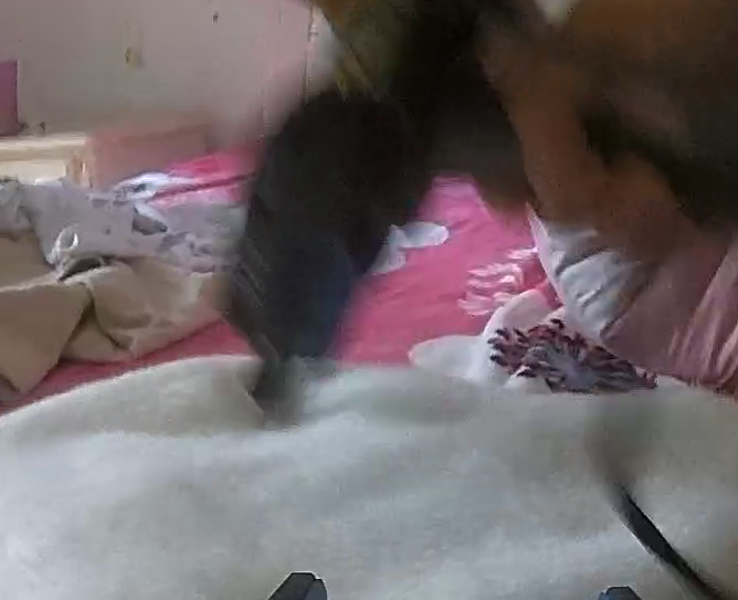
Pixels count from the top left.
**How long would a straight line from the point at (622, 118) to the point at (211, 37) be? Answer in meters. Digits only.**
1.7

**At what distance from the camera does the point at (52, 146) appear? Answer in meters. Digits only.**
1.5

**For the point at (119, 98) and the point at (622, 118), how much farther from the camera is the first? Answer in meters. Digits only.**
1.7

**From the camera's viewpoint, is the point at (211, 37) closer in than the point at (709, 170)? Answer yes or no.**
no

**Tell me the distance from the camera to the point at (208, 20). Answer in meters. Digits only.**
1.8

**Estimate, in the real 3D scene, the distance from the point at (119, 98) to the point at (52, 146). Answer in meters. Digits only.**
0.5

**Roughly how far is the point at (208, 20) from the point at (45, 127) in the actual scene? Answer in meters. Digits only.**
0.4

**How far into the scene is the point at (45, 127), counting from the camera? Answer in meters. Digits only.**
1.7

